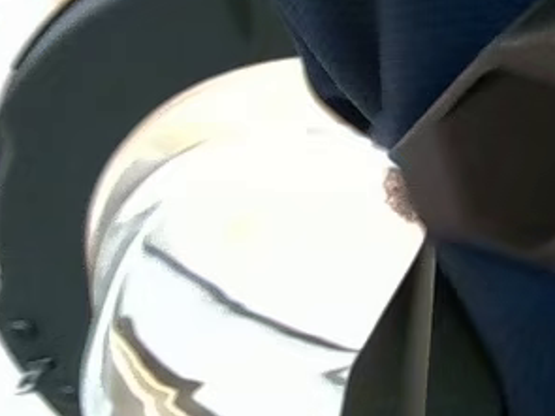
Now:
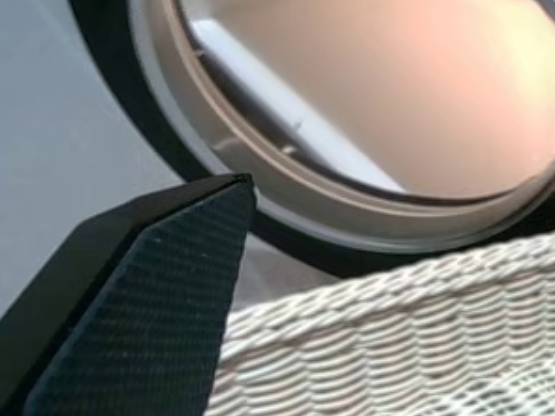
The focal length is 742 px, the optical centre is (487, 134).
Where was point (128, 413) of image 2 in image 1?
on the gripper
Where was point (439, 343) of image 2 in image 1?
out of view
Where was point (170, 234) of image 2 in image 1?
on the gripper
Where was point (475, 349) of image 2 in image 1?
out of view
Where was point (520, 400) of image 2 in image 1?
out of view
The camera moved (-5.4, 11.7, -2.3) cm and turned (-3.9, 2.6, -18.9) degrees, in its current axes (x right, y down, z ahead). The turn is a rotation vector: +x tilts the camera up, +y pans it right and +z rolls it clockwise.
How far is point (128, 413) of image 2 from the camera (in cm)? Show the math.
Same point in image 1: it moves with the camera, so can't triangulate
Depth by eye ~ 7.5 cm
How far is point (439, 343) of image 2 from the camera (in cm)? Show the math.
Same point in image 1: out of view, so can't triangulate
Depth by eye ~ 32.3 cm
